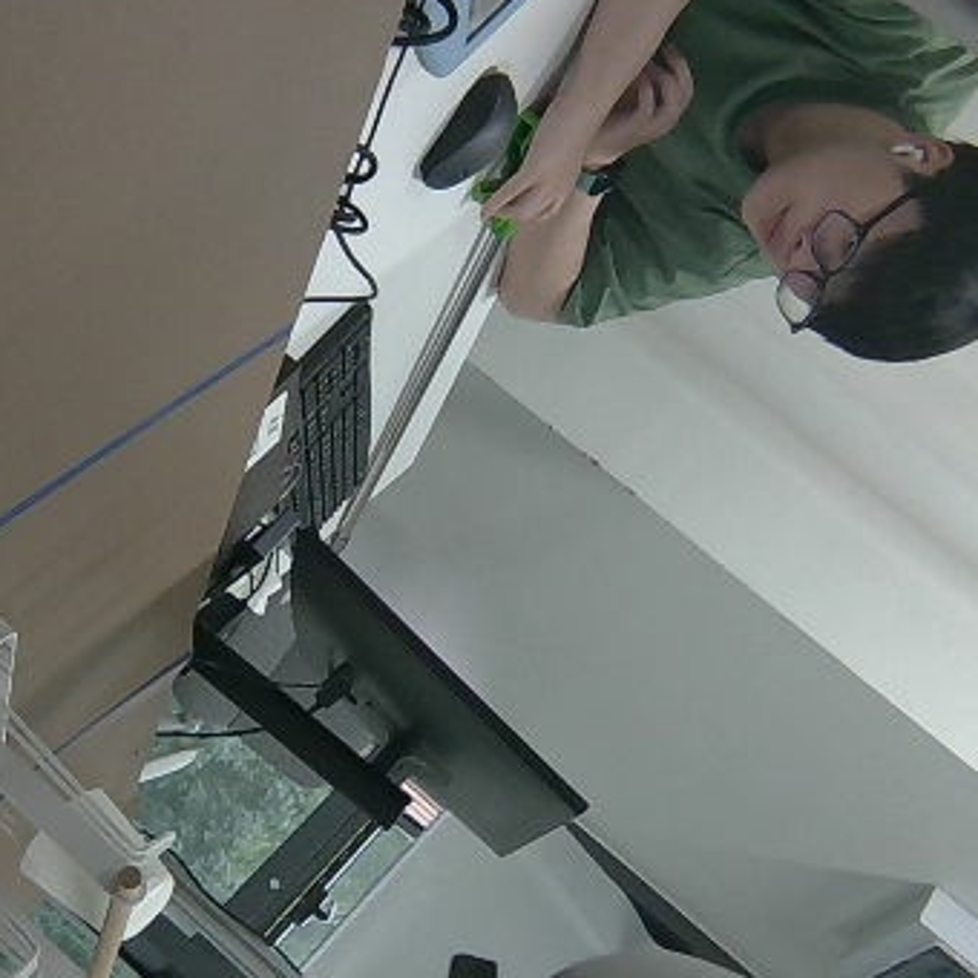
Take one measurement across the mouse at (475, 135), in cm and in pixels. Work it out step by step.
Real span: about 10.0 cm
Opposite edges: (439, 188), (511, 84)
Span in pixels = sqrt((511 - 439)^2 + (188 - 84)^2) = 126 px
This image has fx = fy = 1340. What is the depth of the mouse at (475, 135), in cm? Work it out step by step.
Distance from the camera = focal length * real span / span in pixels = 1340 * 10.0 / 126 = 106.3 cm
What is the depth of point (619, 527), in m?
2.478
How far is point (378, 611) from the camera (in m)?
1.061
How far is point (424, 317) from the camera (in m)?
1.447
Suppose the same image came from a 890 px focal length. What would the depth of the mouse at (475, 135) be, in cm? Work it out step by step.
Distance from the camera = focal length * real span / span in pixels = 890 * 10.0 / 126 = 70.6 cm
